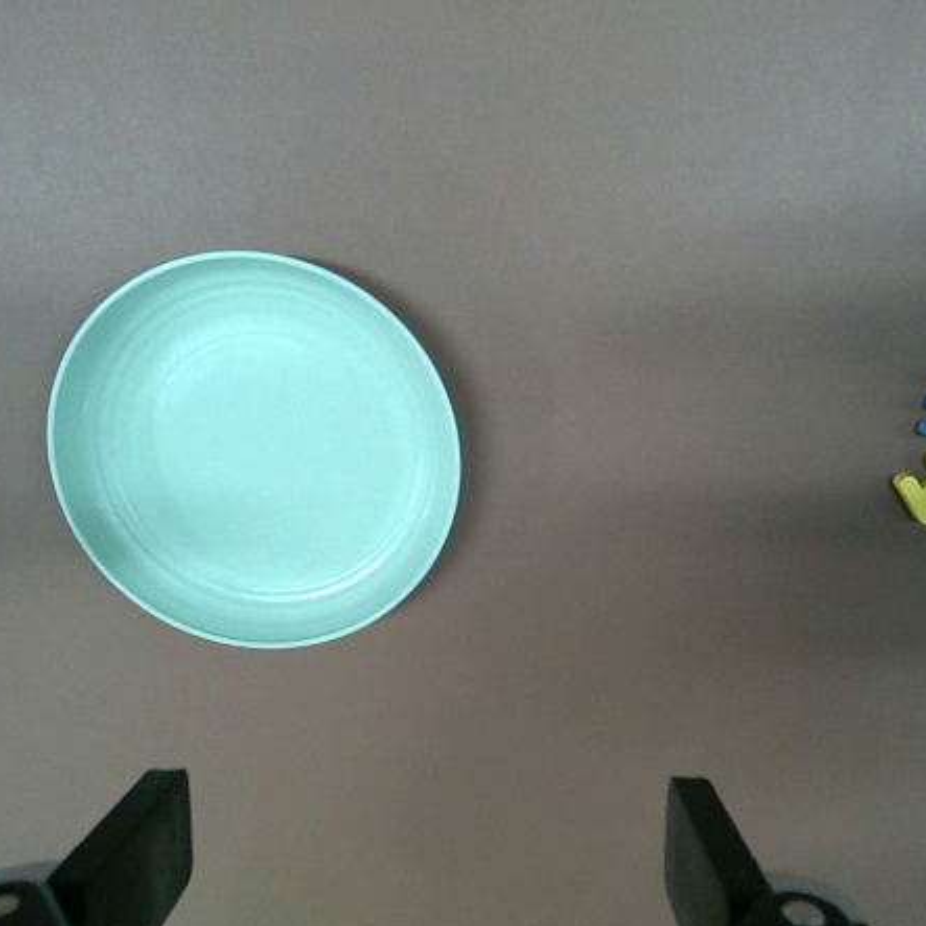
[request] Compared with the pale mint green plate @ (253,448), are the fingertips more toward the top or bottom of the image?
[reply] bottom
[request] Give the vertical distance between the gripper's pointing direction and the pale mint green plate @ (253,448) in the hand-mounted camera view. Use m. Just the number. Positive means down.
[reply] -0.072
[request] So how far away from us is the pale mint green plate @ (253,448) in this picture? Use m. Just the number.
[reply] 0.412
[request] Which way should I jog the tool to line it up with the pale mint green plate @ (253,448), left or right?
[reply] left
